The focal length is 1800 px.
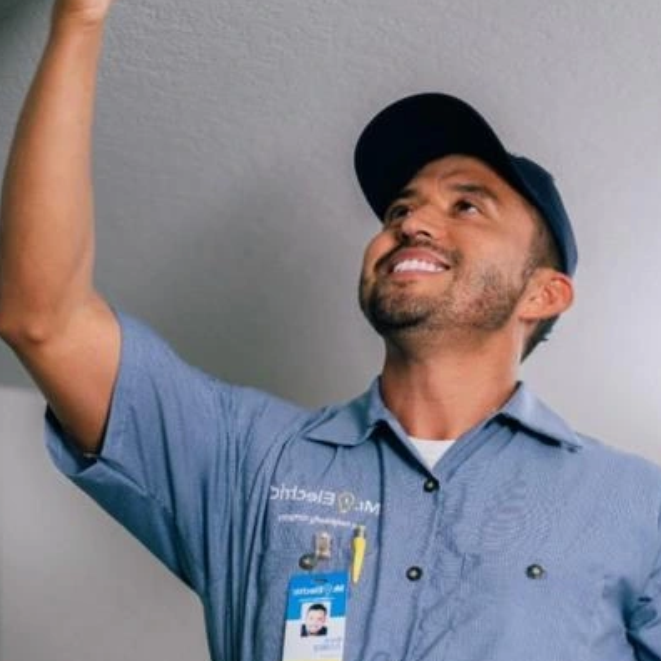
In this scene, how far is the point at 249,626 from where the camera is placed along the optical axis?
2.06 m

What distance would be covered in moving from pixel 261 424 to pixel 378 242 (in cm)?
29

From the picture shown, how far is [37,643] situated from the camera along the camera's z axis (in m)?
3.60

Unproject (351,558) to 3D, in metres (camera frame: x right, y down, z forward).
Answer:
(0.02, 0.26, 2.06)

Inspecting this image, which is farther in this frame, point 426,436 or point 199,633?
point 199,633

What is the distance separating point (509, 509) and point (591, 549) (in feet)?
0.34

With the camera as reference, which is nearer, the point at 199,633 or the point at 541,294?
the point at 541,294

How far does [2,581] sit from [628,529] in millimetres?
1785

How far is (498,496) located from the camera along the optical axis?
2.12 m

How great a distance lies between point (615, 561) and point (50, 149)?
2.62ft

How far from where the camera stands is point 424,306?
2.20 metres

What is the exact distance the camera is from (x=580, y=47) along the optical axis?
2311mm

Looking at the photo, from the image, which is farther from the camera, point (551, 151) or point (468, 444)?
point (551, 151)

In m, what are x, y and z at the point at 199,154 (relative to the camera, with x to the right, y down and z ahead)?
(-0.19, -0.26, 2.63)

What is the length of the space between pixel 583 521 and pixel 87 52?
2.58ft

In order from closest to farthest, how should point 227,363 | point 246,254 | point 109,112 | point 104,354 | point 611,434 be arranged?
1. point 104,354
2. point 109,112
3. point 246,254
4. point 227,363
5. point 611,434

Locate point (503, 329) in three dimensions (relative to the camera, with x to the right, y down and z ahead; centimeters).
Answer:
(22, 0, 231)

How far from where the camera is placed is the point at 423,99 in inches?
90.1

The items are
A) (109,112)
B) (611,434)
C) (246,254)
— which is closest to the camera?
(109,112)

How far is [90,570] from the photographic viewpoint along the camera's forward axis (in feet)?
12.2

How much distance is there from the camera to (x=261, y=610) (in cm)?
206

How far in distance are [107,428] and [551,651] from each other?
1.84 feet

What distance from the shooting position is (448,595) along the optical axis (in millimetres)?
2024
